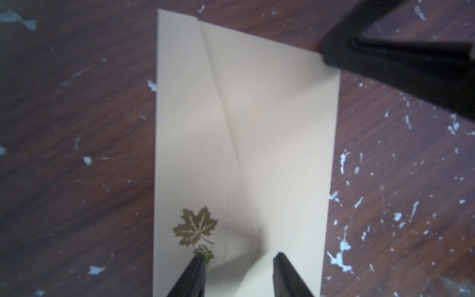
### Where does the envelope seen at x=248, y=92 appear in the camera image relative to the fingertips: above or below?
Above.

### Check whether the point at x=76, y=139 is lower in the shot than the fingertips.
No.

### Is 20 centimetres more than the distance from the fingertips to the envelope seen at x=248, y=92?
Yes.

